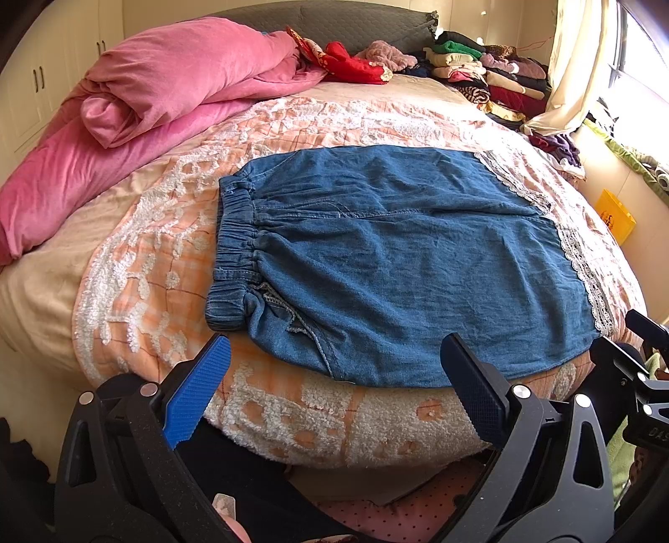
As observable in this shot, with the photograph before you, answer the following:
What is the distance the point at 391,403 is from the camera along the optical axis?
184mm

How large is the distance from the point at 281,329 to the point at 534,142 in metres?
1.79

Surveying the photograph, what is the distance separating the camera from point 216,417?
0.17m

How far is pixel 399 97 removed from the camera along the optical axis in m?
0.77

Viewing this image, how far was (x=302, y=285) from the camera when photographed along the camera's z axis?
205mm

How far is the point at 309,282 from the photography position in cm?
20.7

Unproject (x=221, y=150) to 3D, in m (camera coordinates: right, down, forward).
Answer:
(-0.197, -0.205, 0.389)

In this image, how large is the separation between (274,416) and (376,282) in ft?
0.47

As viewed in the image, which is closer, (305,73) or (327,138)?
(327,138)

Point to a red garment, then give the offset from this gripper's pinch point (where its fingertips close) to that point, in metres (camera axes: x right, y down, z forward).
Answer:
[356, 63], offset (0.094, -0.885, 0.697)

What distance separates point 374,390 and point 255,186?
0.26 meters

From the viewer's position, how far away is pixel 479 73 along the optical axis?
1.16m

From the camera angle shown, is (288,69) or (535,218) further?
(288,69)

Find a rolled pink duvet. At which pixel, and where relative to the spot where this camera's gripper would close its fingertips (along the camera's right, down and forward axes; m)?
(167,84), offset (-0.284, -0.348, 0.157)

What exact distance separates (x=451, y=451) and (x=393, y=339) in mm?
144

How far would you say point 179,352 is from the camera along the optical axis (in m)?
0.18

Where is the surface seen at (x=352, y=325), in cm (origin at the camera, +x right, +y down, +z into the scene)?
(1.4, 4.4, 19.1)

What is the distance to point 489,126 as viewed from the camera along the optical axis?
61.6 cm

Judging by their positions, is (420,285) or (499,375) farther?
(420,285)
